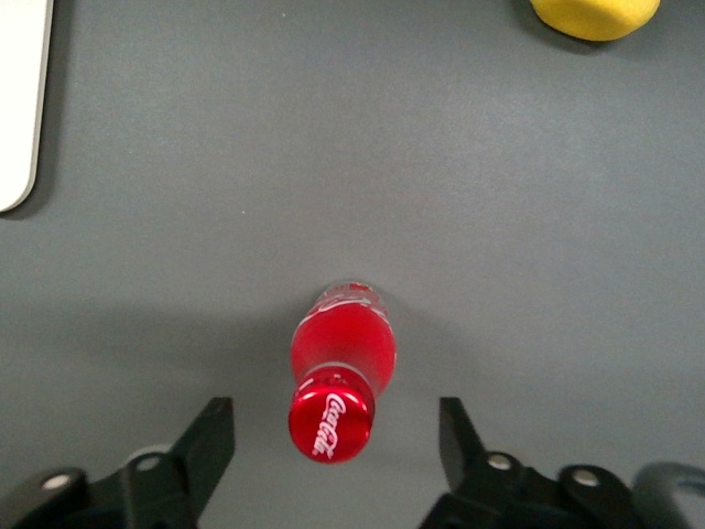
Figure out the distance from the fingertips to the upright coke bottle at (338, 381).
about 1.2 cm

